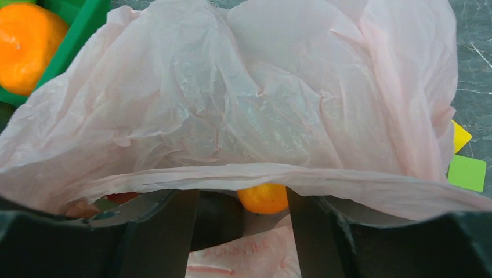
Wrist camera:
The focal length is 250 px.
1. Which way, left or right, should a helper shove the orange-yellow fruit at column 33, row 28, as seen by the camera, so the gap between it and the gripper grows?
left
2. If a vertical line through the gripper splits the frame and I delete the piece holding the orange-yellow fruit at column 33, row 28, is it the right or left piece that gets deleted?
left
